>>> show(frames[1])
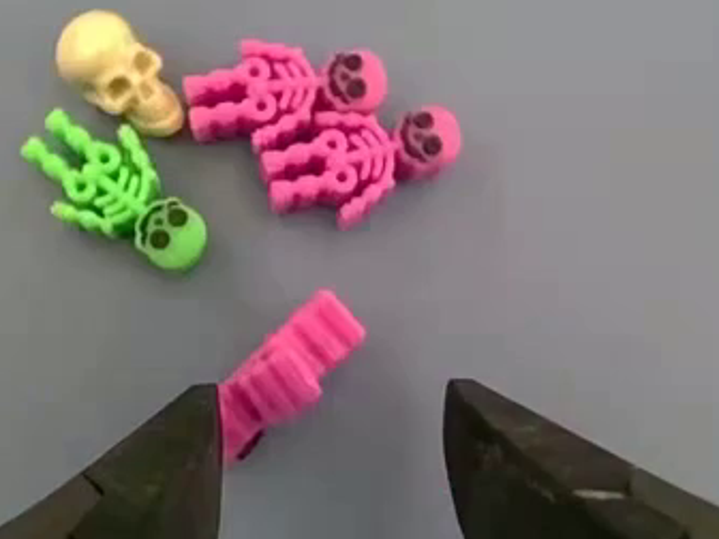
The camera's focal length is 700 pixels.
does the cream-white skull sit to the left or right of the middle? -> Left
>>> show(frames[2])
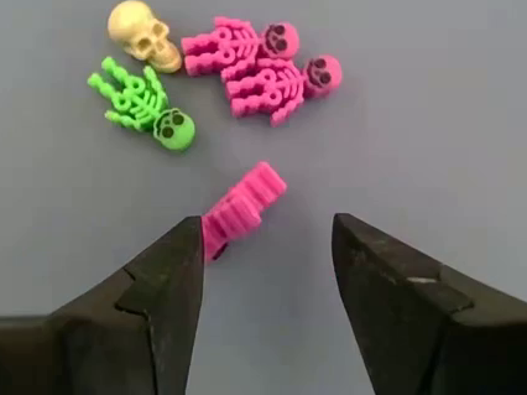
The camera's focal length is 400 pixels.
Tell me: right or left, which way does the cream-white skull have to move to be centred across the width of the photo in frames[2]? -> Right
